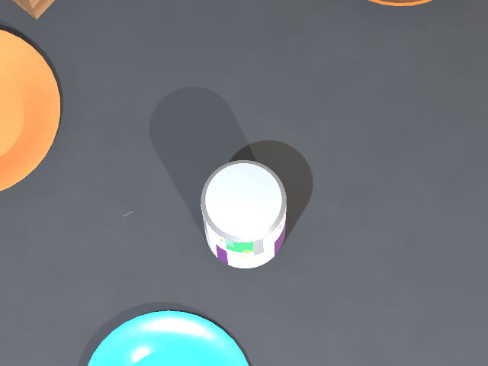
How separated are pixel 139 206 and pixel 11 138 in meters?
0.138

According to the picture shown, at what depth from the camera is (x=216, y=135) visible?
4.956 ft

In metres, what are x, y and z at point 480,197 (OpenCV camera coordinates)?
(0.221, 0.013, 1.490)

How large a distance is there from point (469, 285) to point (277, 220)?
209mm

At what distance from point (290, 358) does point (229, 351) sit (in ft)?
0.187

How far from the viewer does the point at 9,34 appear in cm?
151.7

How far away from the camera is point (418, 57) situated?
1.528 metres

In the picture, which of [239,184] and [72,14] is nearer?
[239,184]

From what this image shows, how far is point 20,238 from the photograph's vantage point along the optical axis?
58.52 inches

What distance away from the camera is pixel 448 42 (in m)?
1.532

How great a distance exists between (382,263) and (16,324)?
1.118 ft

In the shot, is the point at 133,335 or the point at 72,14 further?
the point at 72,14

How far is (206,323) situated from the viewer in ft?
4.749

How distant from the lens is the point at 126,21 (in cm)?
154.3

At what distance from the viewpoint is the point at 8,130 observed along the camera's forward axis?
151.1 centimetres

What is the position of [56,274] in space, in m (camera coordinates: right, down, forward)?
(-0.174, 0.085, 1.477)
